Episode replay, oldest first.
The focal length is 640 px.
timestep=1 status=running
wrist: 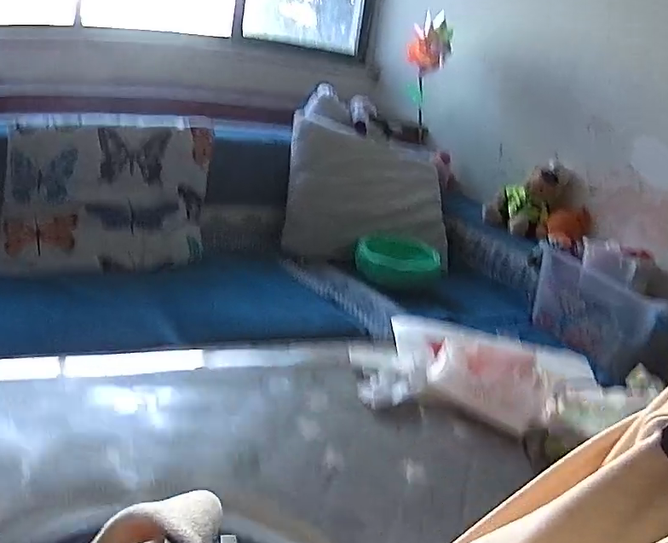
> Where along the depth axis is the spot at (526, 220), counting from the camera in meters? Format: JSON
{"value_m": 2.12}
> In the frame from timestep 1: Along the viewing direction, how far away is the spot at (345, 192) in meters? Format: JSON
{"value_m": 2.11}
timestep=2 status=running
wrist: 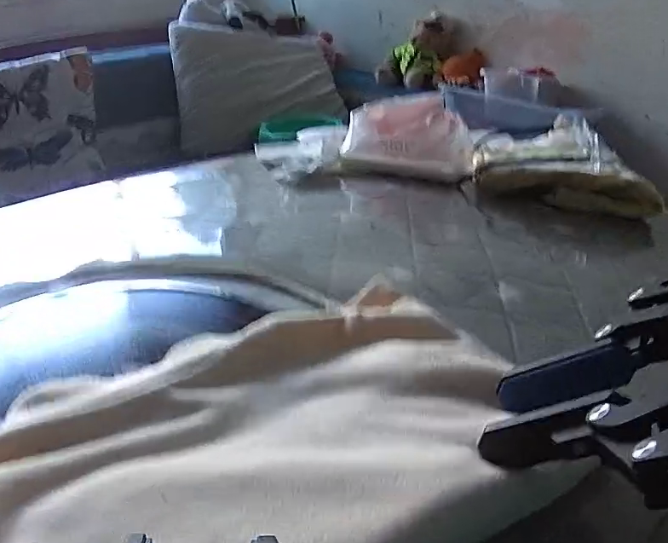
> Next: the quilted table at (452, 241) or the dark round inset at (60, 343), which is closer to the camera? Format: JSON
{"value": "dark round inset"}
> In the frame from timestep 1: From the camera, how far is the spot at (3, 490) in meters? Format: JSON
{"value_m": 0.39}
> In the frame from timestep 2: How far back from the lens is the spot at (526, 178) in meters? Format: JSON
{"value_m": 0.58}
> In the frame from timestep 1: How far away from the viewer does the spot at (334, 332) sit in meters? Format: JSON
{"value_m": 1.58}
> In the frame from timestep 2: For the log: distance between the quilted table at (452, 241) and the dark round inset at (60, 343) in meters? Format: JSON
{"value_m": 0.29}
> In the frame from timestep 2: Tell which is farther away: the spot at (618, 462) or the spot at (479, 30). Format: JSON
{"value": "spot at (479, 30)"}
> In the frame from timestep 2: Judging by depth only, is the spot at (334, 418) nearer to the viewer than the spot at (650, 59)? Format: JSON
{"value": true}
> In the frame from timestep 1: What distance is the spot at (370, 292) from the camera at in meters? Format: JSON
{"value_m": 1.86}
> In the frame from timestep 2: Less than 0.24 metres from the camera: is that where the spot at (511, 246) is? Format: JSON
{"value": false}
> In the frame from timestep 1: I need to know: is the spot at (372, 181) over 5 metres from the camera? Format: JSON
{"value": false}
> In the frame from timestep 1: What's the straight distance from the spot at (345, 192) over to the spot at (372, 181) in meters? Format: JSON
{"value_m": 0.12}
